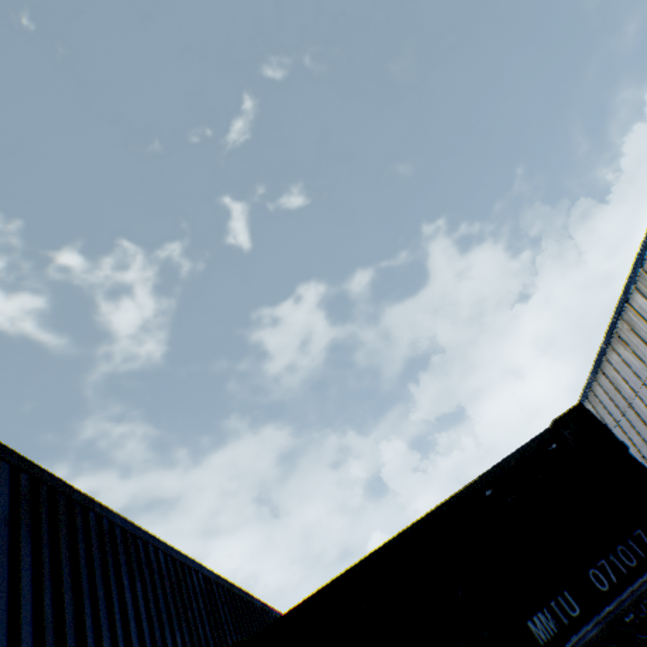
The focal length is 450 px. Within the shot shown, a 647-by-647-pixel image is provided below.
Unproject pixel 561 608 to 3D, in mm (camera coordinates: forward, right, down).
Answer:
(2360, 1217, 1415)

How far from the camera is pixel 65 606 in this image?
15.5 ft

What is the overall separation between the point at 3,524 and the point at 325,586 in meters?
3.32

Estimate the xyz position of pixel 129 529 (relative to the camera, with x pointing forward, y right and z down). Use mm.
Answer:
(6677, -2577, 2704)

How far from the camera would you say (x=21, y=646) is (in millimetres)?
4017

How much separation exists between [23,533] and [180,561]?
12.4ft

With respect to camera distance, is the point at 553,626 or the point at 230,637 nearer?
the point at 553,626

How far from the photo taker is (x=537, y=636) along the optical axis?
2.32 metres

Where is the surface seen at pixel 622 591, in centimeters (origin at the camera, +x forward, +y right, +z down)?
(234, 153, 134)

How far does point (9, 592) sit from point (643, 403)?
109 feet

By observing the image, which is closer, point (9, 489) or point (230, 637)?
point (9, 489)

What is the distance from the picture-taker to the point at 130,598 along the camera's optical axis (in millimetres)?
5912

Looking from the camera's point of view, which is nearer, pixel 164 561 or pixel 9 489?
pixel 9 489

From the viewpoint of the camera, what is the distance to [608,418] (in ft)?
108

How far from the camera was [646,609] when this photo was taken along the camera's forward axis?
2.27 metres

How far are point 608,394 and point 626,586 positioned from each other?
3504 centimetres

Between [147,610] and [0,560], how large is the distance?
8.49 ft

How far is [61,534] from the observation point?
518 cm

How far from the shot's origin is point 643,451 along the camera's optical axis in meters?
29.9

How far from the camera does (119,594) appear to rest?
18.9 feet

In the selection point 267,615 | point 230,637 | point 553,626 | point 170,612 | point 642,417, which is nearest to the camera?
point 553,626

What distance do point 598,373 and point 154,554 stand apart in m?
33.4

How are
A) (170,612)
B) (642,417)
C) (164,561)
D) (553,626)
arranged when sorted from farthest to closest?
(642,417)
(164,561)
(170,612)
(553,626)
